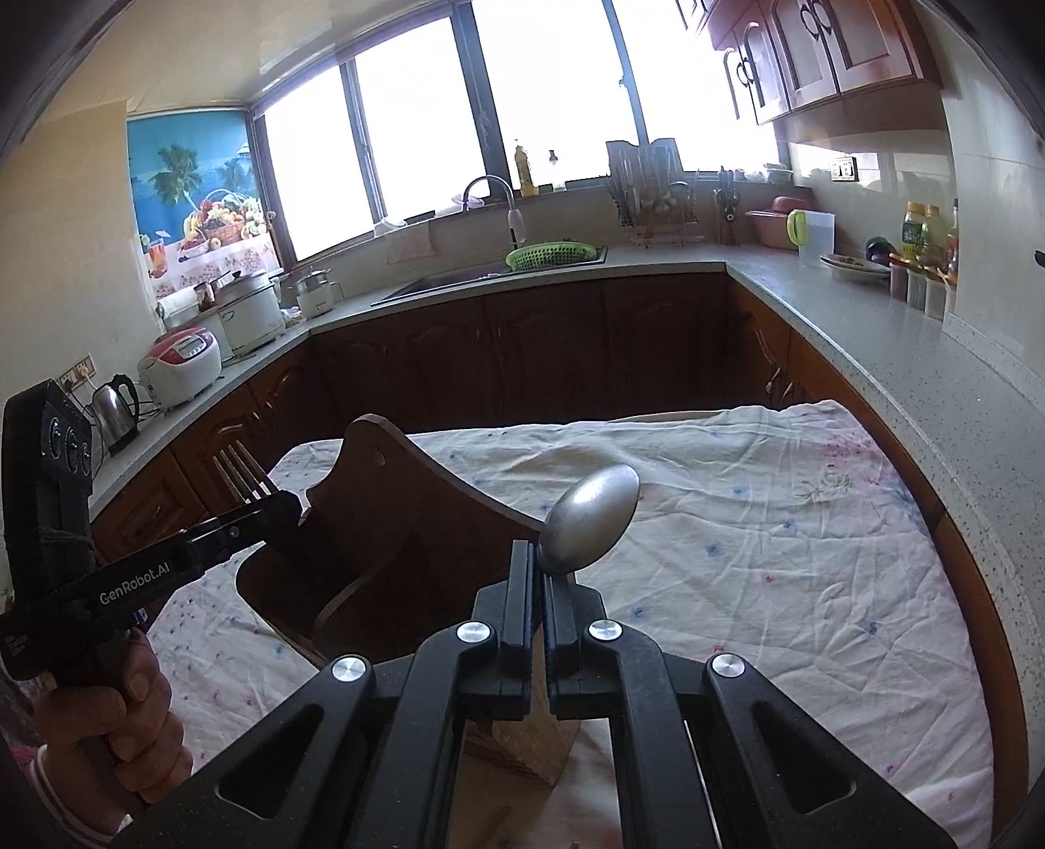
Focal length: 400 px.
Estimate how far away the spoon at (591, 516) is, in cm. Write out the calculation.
True size ~ 3.7 cm
Opposite edges: (540, 568), (635, 472)
Apparent size = sqrt((635 - 540)**2 + (568 - 472)**2) = 135 px
Depth = focal length * true size / apparent size = 400 * 3.7 / 135 = 11.0 cm
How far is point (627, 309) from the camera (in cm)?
105.7
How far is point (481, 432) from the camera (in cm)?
47.2
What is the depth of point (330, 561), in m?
0.18
